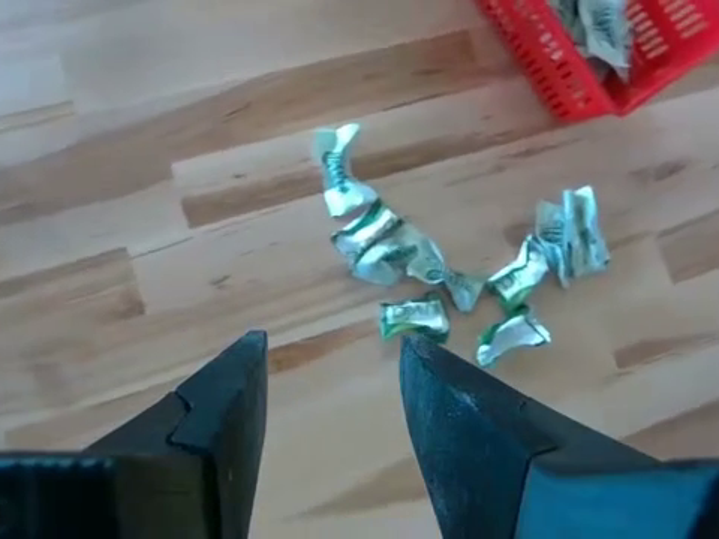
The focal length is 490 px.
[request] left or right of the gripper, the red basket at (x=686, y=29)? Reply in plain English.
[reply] I'd say right.
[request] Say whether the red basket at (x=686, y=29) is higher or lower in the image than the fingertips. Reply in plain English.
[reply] In the image, the red basket at (x=686, y=29) appears higher than the fingertips.
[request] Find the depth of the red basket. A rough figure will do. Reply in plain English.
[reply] The camera is 331 mm from the red basket.
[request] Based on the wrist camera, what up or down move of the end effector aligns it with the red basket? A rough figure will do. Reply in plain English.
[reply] Estimate: 101 mm up.
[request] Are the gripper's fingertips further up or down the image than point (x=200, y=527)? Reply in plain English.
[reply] The gripper's fingertips are further up in the image.
